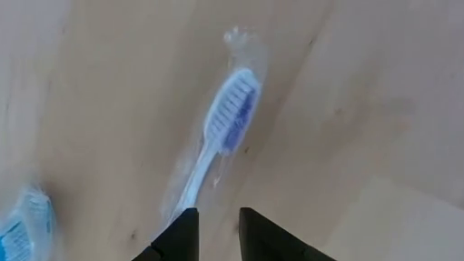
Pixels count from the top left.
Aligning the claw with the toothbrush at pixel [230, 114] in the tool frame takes 0.01 m right and 0.04 m up.
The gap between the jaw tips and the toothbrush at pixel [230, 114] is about 0.04 m.
